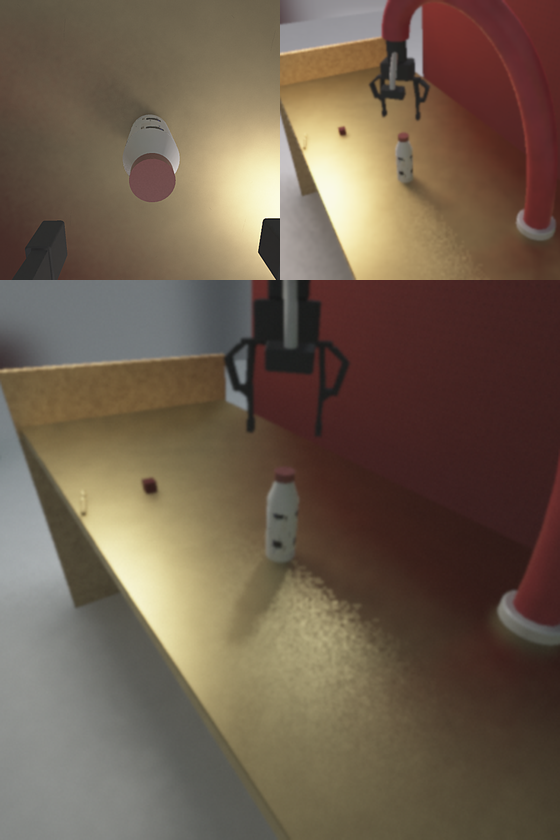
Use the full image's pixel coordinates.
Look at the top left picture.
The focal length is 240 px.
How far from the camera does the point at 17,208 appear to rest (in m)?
0.325

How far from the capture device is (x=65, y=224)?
0.329 m

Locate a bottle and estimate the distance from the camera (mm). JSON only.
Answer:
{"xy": [151, 165], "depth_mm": 153}

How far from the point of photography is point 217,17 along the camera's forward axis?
10.35 inches

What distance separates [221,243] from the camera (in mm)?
330

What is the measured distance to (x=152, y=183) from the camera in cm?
15.5

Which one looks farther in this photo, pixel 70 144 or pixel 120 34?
pixel 70 144

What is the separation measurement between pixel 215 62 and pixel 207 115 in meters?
0.061

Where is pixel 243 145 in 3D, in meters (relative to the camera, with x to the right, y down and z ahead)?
(0.130, 0.007, 0.296)

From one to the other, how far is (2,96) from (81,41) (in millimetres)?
115

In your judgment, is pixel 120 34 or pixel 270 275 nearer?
pixel 120 34

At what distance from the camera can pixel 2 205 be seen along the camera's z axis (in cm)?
32.4

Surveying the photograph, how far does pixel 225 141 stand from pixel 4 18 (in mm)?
289

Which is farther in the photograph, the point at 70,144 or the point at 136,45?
the point at 70,144

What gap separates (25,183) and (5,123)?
80 mm

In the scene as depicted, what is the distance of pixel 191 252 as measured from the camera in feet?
1.097

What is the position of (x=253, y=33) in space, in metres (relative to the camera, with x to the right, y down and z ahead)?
(0.127, -0.119, 0.266)

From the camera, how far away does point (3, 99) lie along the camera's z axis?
291 mm
